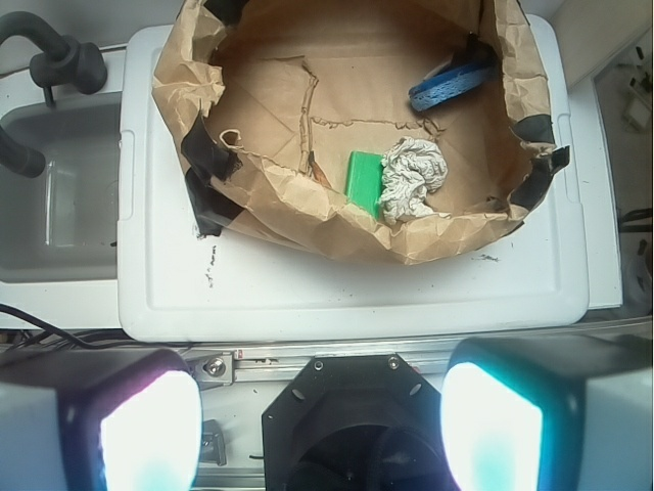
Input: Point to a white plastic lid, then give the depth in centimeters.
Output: column 336, row 298, 28.6 cm
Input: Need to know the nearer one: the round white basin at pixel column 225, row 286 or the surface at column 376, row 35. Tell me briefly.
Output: I don't see any round white basin in this image.
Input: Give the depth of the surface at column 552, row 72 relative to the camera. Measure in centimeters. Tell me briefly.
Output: Its depth is about 29.2 cm.
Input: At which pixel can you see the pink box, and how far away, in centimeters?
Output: The camera can't see the pink box from here.
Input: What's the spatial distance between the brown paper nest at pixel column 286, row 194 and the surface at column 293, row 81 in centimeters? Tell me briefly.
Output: Around 17.3 cm, point to point.
